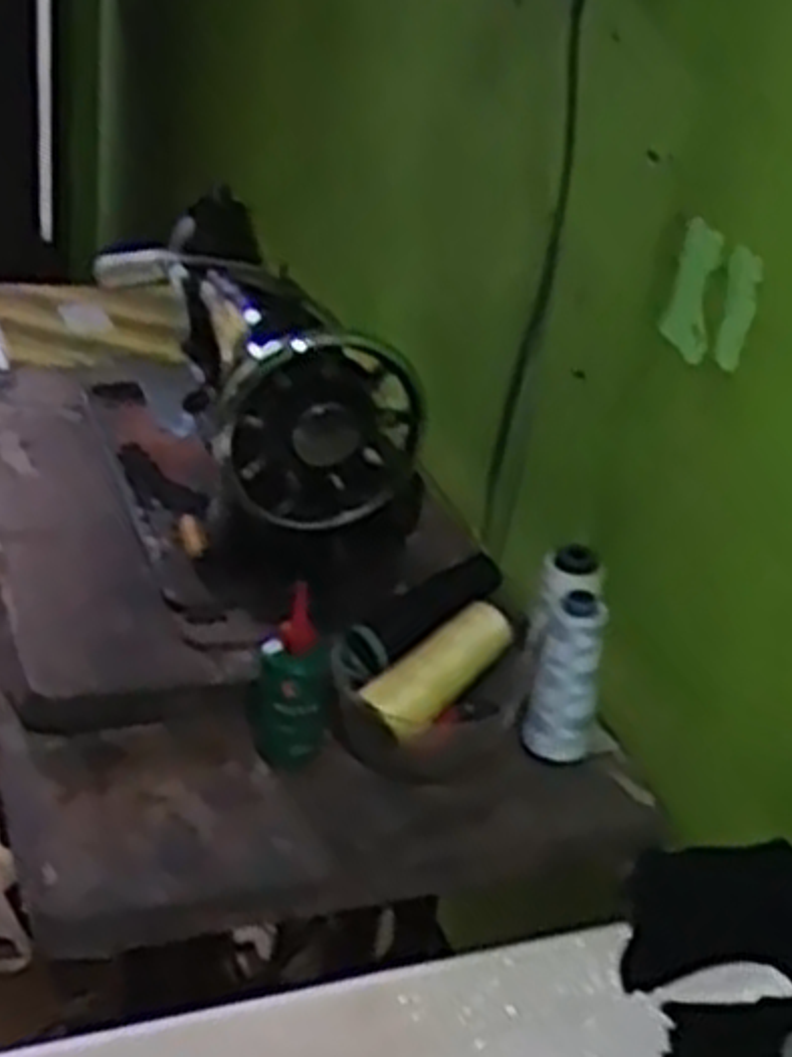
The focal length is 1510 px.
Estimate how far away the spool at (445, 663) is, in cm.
94.5
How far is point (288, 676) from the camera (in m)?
0.906
